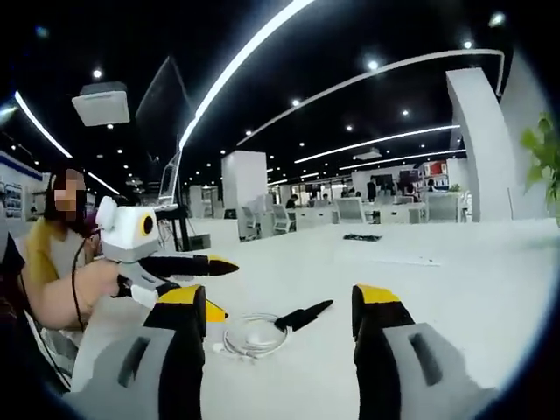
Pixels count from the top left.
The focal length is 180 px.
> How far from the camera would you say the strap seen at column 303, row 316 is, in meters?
Close to 0.219 meters.
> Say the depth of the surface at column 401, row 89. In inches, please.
Depth: 86.2 inches.
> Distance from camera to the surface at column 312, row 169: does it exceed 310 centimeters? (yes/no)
yes
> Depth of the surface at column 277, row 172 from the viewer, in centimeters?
565.0 centimeters or so.
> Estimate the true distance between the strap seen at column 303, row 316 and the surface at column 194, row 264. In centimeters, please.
About 15.9 centimeters apart.
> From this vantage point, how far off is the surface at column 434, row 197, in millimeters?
The depth is 1489 millimeters.
